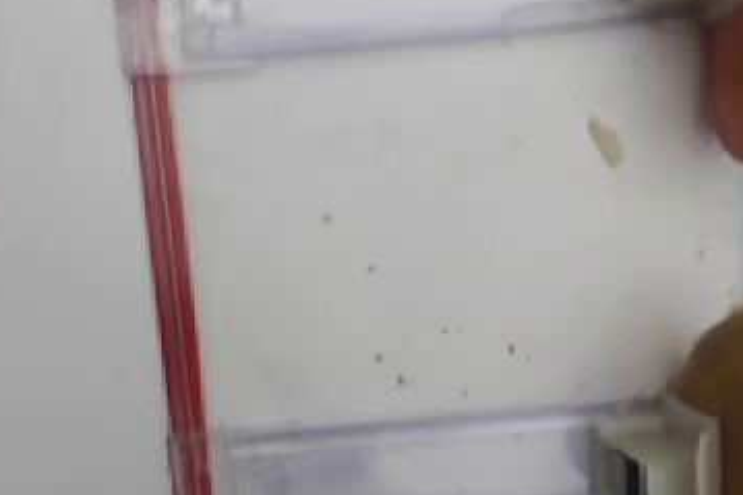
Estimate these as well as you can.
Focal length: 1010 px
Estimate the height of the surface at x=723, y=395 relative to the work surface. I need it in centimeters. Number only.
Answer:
4.6
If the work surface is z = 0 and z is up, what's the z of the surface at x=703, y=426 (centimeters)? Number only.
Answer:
4.4
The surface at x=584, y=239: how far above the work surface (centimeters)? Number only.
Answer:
0.0
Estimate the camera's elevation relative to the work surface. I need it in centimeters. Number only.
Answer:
28.7
